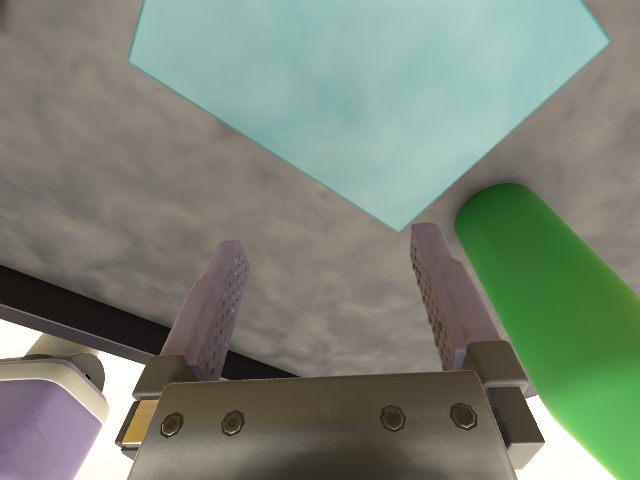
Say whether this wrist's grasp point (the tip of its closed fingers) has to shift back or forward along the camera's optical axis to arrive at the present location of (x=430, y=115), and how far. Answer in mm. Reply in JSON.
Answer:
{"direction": "forward", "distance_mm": 23}

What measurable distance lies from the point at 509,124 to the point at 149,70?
0.572 feet

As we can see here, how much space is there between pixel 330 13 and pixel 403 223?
11.7 cm

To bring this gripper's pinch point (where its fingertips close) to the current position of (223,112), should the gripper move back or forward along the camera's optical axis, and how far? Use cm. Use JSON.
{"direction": "forward", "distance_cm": 2.3}

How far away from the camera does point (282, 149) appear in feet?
0.543

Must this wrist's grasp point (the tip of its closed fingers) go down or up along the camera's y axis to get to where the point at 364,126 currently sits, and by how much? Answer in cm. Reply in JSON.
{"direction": "up", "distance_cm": 6.0}

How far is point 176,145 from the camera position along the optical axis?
0.784 ft

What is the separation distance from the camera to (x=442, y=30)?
0.429ft

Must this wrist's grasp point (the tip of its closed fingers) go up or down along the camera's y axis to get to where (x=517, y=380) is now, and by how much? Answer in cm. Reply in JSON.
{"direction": "down", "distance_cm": 2.9}

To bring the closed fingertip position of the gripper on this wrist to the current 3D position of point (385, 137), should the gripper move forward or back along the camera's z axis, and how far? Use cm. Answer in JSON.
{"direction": "forward", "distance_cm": 3.0}

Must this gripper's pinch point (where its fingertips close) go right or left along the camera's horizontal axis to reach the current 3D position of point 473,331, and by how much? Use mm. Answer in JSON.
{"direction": "right", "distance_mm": 38}

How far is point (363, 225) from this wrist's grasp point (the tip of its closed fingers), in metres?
0.161

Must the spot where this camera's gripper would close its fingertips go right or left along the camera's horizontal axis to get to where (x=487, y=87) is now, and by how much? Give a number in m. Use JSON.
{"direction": "right", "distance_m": 0.076}

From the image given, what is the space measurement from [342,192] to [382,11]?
0.283ft

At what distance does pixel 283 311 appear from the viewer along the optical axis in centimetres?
36.9

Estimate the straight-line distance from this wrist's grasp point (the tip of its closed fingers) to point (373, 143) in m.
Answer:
0.067

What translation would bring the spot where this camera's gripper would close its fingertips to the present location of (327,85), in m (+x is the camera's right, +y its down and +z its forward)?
(0.001, -0.075, 0.015)

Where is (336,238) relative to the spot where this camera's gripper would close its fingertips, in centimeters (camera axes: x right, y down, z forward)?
(1.3, -0.4, 16.6)

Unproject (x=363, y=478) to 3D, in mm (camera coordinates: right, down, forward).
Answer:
(7, 40, 53)

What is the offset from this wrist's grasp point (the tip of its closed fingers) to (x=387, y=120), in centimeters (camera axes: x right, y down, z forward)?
(3.1, -6.2, 2.5)
